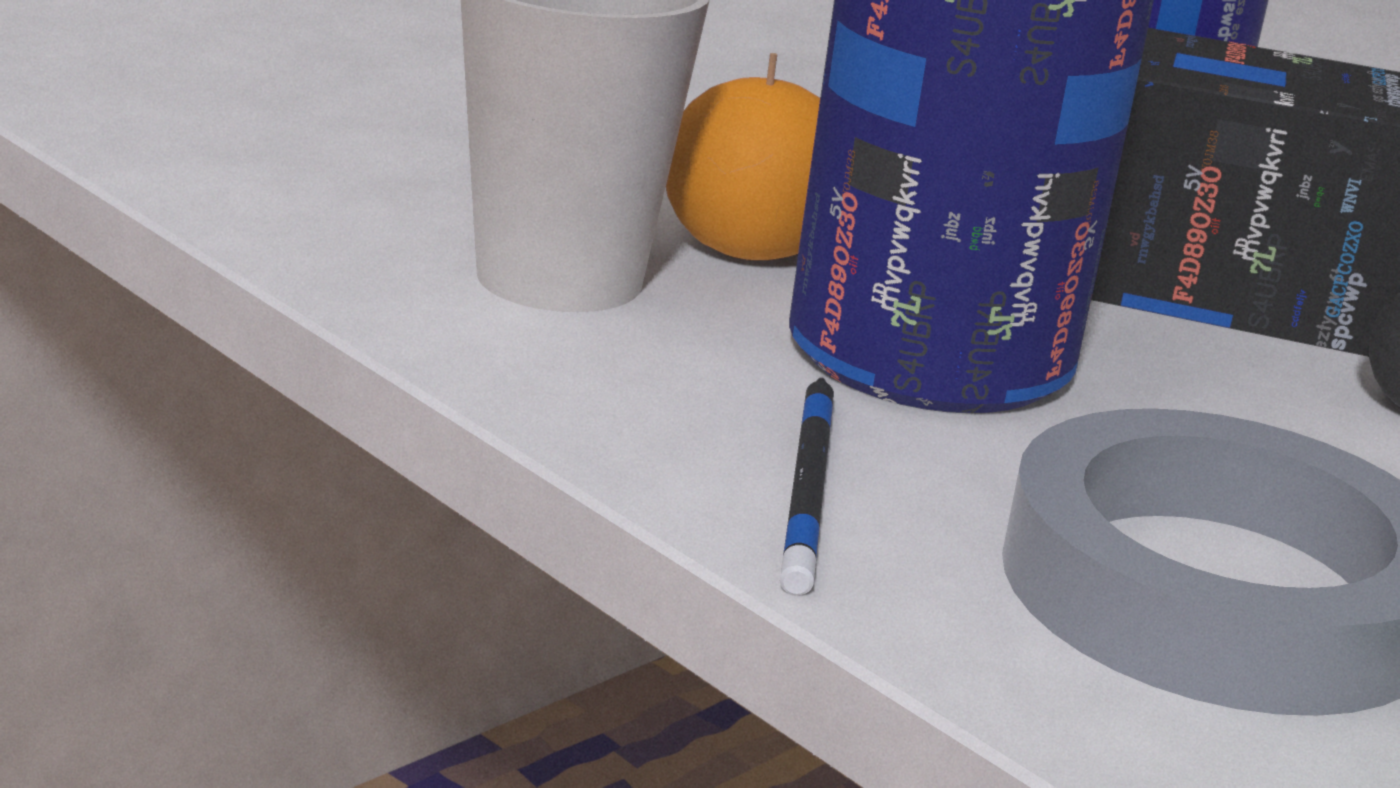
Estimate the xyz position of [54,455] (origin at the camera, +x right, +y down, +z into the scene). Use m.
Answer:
(-0.358, 0.034, 1.124)

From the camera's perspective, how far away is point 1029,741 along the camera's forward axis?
436mm

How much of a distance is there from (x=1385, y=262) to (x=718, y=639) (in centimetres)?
28.3

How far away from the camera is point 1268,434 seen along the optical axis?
0.54 metres

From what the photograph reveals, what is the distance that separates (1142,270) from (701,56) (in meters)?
0.29

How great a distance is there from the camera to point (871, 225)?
0.56 m

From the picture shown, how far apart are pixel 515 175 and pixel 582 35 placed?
50mm

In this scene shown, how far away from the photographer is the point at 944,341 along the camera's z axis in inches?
22.35

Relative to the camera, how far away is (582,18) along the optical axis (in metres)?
0.57

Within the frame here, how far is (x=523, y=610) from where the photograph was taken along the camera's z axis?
57.21 inches

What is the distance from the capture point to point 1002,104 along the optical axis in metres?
0.54

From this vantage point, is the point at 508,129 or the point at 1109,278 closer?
the point at 508,129

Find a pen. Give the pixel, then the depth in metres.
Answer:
[807, 490], 0.513 metres

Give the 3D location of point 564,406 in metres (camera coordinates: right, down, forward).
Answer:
(-0.037, 0.003, 0.559)

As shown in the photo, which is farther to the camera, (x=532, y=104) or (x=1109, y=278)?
(x=1109, y=278)

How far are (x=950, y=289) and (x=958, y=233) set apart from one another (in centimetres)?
1.7

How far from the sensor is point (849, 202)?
567 millimetres

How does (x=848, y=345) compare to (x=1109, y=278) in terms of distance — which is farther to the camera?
(x=1109, y=278)
